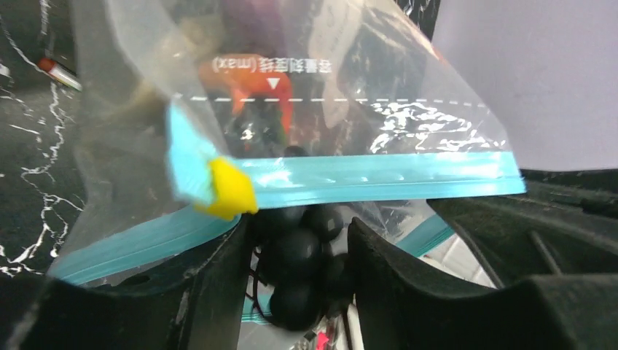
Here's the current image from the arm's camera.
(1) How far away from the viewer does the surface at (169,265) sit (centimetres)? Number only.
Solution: 8.3
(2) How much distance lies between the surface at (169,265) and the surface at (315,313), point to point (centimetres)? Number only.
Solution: 6.0
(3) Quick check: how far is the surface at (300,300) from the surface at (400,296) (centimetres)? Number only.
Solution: 6.4
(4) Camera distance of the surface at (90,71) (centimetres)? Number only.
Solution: 25.4
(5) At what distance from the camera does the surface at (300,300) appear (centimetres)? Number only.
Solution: 11.7
